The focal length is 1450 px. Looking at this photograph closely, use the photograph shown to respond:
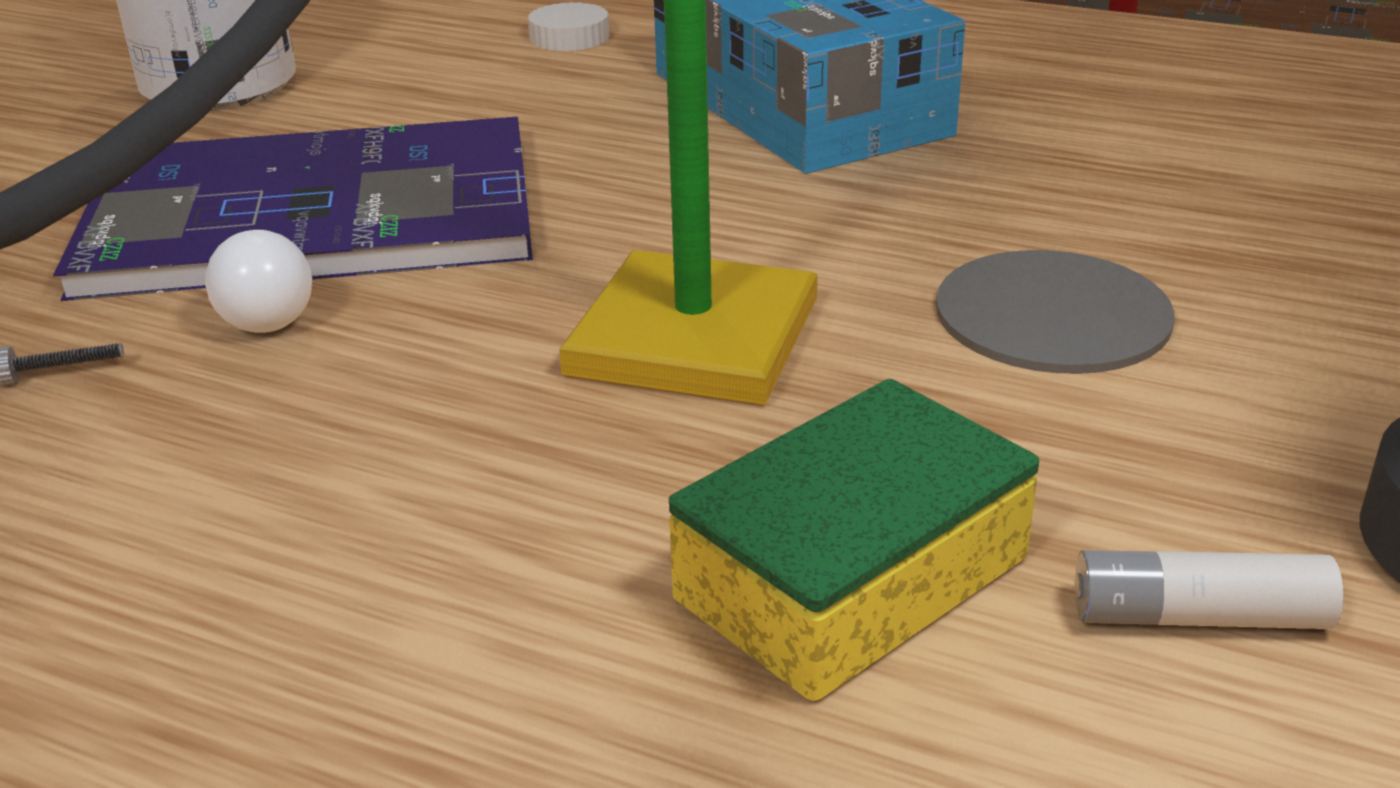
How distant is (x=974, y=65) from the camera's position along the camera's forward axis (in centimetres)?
80.0

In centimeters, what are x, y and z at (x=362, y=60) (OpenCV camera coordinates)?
(-19.3, -19.1, 82.8)

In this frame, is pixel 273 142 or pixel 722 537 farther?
pixel 273 142

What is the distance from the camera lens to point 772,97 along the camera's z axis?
69.0cm

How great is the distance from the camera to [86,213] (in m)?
0.637

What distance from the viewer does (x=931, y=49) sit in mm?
684

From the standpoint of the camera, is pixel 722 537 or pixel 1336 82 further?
pixel 1336 82

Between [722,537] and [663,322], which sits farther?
[663,322]

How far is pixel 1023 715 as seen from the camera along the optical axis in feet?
1.277

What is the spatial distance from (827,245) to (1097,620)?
0.254 m

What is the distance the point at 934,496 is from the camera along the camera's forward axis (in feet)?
1.338

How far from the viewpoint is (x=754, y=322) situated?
0.539m

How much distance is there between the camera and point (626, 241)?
630 mm

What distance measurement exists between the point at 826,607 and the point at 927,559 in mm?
40

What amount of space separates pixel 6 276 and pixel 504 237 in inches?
8.40

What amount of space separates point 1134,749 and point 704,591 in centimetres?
12.3

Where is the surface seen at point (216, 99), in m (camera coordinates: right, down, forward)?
(-0.080, -0.049, 0.240)
